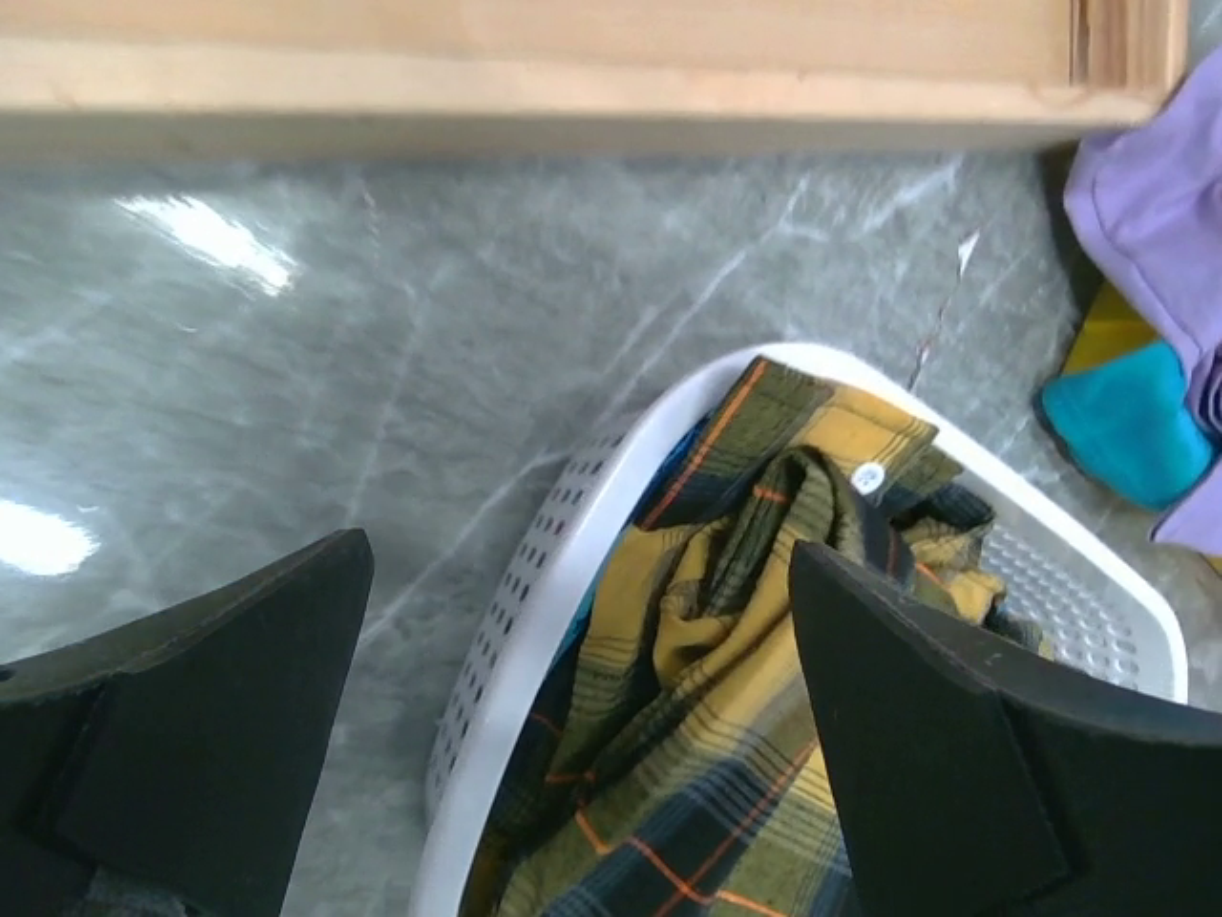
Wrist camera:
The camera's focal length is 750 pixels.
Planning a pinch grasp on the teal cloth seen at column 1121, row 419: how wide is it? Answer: 60mm
